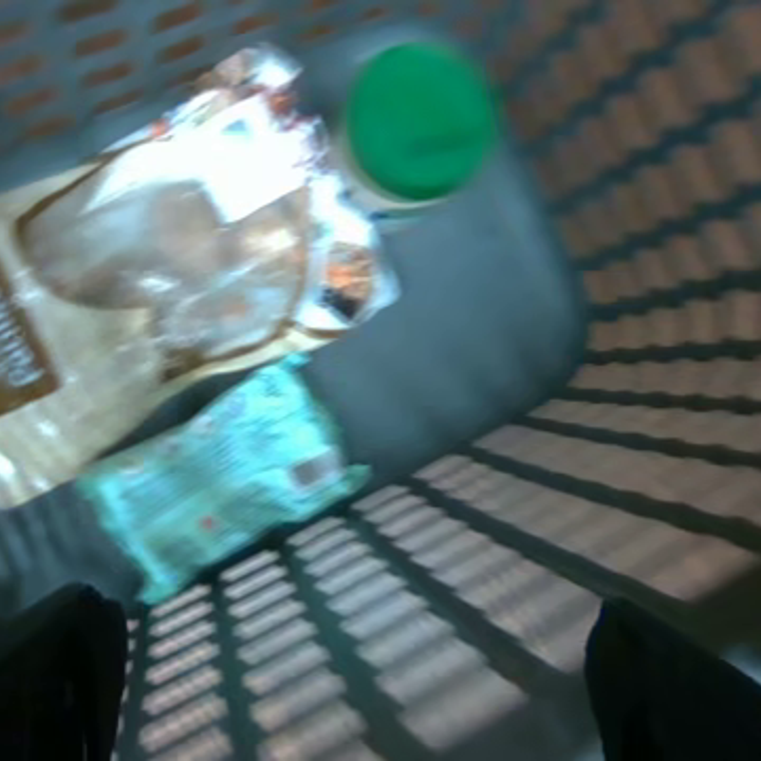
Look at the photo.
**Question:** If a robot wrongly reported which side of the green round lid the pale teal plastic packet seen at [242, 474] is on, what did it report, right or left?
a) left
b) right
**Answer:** b

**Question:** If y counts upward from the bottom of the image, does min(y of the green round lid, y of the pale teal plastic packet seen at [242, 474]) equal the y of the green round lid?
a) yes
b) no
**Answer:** b

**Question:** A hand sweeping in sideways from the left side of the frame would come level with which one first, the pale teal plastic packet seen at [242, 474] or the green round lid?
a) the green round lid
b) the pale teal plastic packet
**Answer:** b

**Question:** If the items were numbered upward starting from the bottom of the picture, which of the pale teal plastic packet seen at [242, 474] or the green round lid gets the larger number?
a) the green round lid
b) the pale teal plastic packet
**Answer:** a

